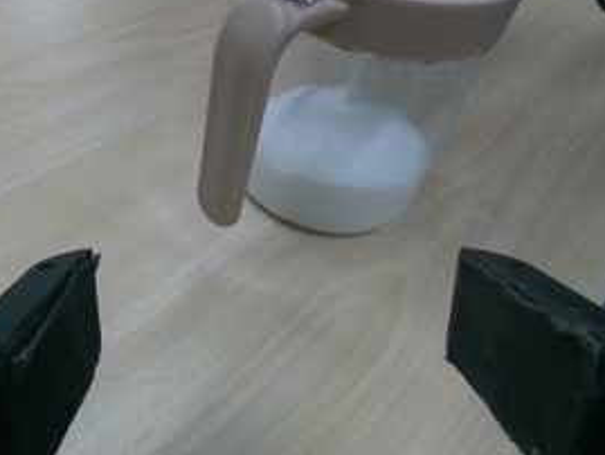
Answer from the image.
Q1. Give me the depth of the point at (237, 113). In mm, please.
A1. Maybe 129 millimeters.

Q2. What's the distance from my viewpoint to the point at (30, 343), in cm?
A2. It's 6.3 centimeters away.

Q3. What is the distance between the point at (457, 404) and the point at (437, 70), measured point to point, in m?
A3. Around 0.102 meters.

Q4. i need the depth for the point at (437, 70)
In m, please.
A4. I'd estimate 0.149 meters.

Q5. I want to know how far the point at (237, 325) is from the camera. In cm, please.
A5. That's 16.0 centimeters.

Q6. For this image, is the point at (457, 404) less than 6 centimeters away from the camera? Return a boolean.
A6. False

